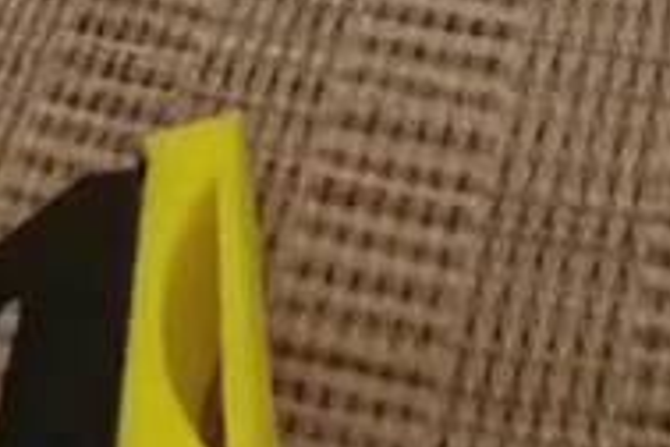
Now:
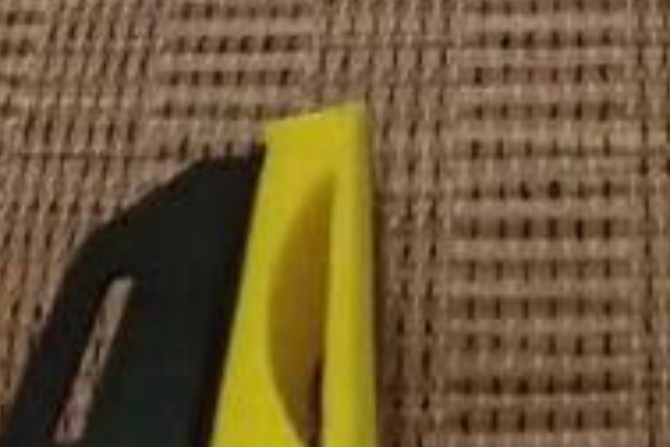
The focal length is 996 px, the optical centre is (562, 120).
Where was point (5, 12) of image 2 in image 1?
out of view
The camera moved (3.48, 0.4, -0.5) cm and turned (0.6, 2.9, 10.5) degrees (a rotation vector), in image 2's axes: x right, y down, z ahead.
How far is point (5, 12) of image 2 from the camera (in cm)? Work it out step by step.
Same point in image 1: out of view, so can't triangulate
Estimated depth ≈ 23.2 cm
